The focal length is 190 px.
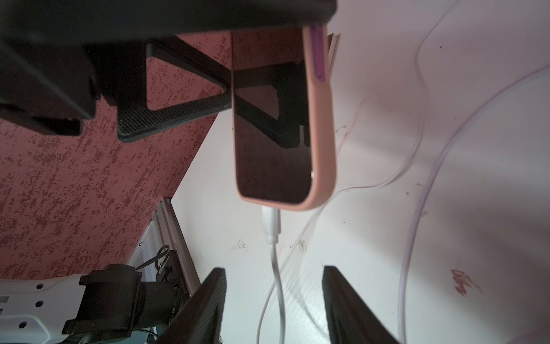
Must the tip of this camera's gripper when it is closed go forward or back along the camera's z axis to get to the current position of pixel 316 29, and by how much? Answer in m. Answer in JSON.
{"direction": "back", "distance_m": 0.030}

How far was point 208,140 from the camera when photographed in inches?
21.06

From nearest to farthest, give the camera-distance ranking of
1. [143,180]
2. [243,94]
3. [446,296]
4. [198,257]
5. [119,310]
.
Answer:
[243,94] → [446,296] → [119,310] → [198,257] → [143,180]

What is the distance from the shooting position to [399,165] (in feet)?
0.651

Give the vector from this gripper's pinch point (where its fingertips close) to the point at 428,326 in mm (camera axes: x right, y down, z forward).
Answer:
(119, 61, 51)

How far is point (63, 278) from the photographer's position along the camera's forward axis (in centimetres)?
25.3

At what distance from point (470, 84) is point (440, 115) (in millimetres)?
34

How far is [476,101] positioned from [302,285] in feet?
0.786

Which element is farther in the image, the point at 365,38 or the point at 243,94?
the point at 365,38

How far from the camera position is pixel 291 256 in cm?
24.3

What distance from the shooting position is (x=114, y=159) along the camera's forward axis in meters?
0.517

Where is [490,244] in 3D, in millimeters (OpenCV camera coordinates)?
(160, 51, 140)

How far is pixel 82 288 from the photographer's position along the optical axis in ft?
0.848

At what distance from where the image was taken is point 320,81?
6.5 centimetres

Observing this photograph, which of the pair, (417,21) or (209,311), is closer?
(209,311)

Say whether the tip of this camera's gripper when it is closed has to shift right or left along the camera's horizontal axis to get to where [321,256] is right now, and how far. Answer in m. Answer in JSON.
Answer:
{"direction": "right", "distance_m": 0.056}

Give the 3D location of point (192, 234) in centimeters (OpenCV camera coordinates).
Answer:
(-16.9, 12.9, 41.6)

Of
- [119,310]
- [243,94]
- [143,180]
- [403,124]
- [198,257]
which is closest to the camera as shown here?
[243,94]

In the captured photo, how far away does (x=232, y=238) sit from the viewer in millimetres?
327

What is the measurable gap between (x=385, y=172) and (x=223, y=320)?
286 millimetres

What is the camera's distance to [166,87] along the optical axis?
0.519 metres

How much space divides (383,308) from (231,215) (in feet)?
0.837

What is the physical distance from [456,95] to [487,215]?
109 millimetres

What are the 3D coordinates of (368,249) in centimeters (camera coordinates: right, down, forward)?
(9.5, 7.4, 19.0)

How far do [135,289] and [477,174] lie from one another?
435 mm

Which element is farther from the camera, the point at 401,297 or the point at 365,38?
the point at 365,38

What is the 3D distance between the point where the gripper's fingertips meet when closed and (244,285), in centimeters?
21.1
